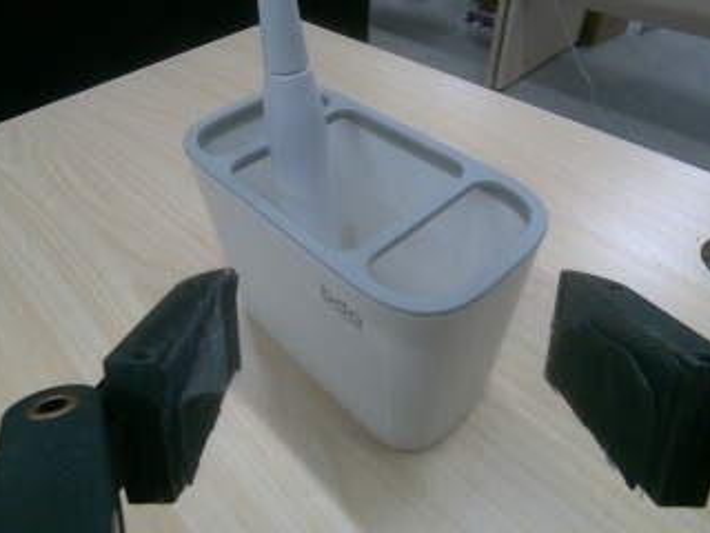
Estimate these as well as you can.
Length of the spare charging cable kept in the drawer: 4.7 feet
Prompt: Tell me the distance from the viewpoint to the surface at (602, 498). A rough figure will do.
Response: 21 cm

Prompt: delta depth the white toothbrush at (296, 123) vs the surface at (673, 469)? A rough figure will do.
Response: 10 cm

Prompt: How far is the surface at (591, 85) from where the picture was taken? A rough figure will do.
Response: 177 cm

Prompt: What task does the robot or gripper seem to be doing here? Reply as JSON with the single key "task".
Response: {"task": "handling a toothbrush and its holder on a table"}

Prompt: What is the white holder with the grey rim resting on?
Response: A light wooden table

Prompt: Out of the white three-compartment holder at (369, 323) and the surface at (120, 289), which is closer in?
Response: The white three-compartment holder at (369, 323)

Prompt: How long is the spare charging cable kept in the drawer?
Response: 4.7 feet

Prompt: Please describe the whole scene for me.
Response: A light wood-look table fills most of the view, with two dark gripper fingers reaching in from the lower left and right. Between and beyond them is a pale divided container with a grey rim and a slim white item in it. Behind the table there is a grey floor, part of some other furniture and a thin cable.

